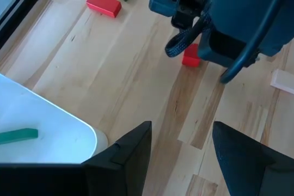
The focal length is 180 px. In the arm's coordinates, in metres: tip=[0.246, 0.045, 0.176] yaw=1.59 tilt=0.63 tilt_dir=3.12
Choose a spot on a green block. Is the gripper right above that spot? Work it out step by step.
Green block: pixel (15, 135)
Spot straight below the gripper: (171, 142)
Gap right in the picture ≈ -0.238 m
Gap up in the picture ≈ 0.008 m
Picture right, in the arm's axes = (cos(yaw), sin(yaw)) = (cos(1.59), sin(1.59)) = (-0.019, 1.000)
Picture up, in the arm's axes = (-sin(yaw), cos(yaw)) = (-1.000, -0.019)
Move = gap right × picture right + gap up × picture up = -0.238 × (-0.019, 1.000) + 0.008 × (-1.000, -0.019) = (-0.003, -0.238) m
Target = tip + move = (0.246, 0.045) + (-0.003, -0.238) = (0.243, -0.193) m
Length of the move = √((-0.003)² + (-0.238)²) = 0.238 m
Lined up (within 0.02 m)? 0.238 ≥ 0.02, so no
